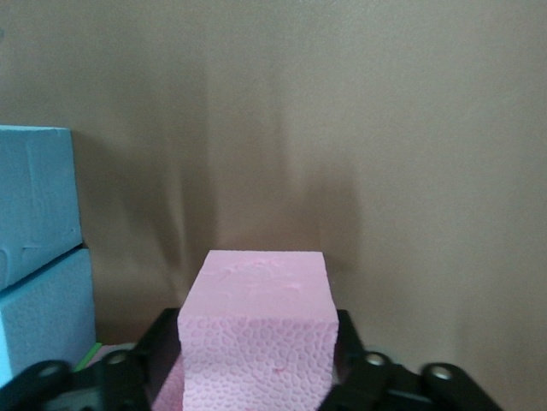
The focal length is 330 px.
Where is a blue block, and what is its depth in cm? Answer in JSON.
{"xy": [40, 230], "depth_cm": 14.5}
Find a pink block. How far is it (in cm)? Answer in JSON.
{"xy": [259, 320], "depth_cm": 11.9}
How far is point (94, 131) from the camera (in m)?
0.162
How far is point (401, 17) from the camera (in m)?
0.146
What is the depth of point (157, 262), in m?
0.178
